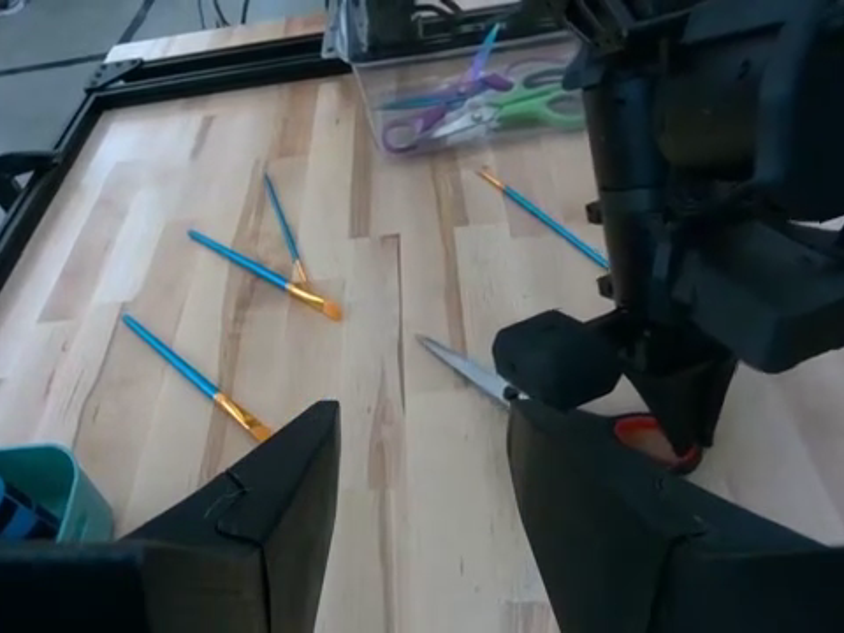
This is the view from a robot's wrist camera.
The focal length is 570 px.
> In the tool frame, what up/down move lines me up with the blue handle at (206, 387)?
down 123 millimeters
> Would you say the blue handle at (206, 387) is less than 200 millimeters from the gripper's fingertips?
no
